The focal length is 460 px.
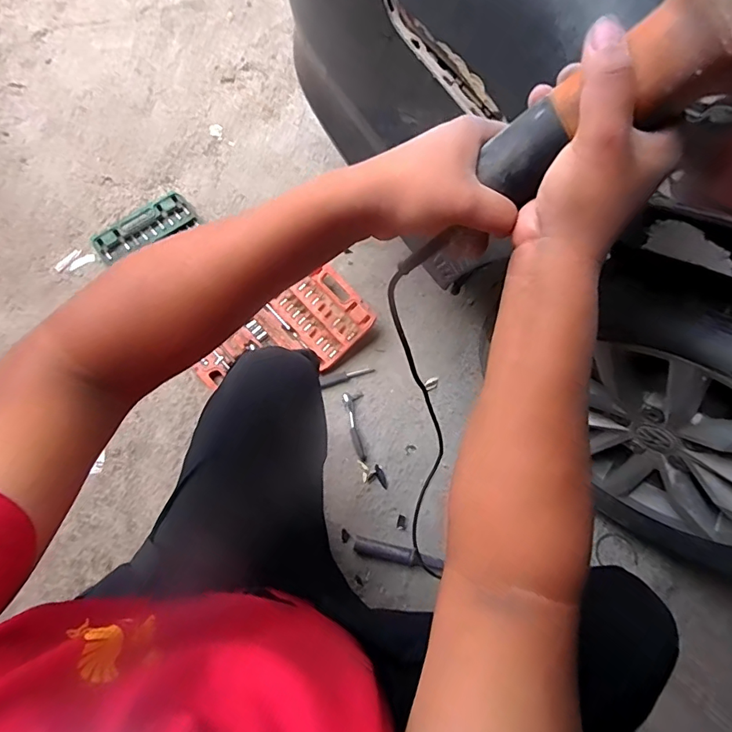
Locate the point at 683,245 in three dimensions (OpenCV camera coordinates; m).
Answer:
(0.286, -0.108, 0.415)

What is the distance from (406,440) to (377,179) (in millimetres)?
779

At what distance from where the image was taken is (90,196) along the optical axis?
1.220 m

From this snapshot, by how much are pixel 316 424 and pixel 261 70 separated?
1247 mm

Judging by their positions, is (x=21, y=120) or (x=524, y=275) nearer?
(x=524, y=275)

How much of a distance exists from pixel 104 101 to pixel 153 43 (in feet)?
0.877

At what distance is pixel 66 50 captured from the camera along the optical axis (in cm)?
141.4

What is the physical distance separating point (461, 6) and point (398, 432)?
771mm

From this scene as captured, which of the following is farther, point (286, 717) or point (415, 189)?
point (415, 189)

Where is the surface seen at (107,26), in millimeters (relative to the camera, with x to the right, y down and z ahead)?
(-825, -1082, 1472)

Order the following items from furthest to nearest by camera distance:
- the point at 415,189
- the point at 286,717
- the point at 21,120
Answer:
1. the point at 21,120
2. the point at 415,189
3. the point at 286,717

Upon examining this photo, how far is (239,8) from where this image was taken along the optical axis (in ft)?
4.923

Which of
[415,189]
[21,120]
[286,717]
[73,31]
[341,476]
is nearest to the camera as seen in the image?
[286,717]

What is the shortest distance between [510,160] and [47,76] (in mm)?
1650

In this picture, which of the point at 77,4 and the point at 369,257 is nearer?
the point at 369,257

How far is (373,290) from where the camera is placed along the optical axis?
1162mm

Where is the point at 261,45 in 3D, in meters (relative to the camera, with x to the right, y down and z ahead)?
(-0.322, -0.992, 1.428)

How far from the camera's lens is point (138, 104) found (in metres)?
1.343

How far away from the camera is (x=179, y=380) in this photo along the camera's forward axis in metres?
1.050

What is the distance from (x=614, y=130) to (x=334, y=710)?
37.5 centimetres

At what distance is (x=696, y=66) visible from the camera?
0.826ft

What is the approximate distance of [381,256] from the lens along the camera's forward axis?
3.812ft

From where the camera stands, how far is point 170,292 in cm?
32.5
